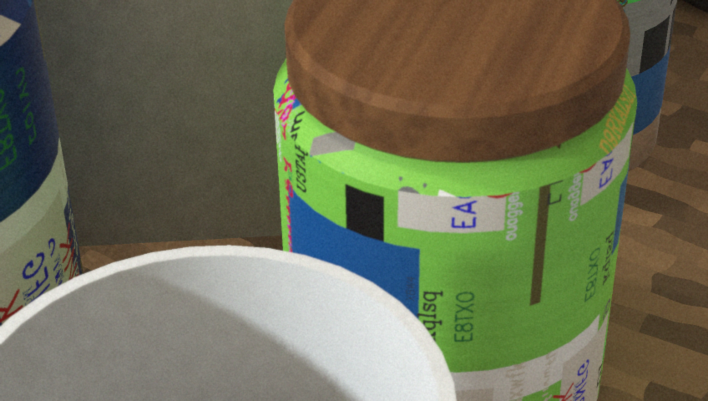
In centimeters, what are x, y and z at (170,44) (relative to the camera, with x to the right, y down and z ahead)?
(-5.3, -4.5, 39.6)

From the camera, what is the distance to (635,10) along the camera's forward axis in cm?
42.4

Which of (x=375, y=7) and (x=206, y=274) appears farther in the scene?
(x=375, y=7)

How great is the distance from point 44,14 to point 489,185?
0.155 meters

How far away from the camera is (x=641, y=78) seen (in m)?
0.443

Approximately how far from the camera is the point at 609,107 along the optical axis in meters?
0.308

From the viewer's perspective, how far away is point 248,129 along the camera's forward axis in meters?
0.415

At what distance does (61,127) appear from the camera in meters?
0.410

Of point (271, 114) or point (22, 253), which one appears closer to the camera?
point (22, 253)

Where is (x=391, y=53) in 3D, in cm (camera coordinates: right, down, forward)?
(0.8, -3.2, 30.5)

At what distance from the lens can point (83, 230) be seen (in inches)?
17.10

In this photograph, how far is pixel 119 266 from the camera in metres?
0.265

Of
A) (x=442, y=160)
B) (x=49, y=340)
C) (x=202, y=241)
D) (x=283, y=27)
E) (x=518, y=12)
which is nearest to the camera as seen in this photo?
(x=49, y=340)

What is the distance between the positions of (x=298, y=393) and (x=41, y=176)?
90mm

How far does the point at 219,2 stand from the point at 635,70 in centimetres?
13.8

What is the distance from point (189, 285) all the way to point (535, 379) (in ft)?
0.341

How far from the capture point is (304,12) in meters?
0.320
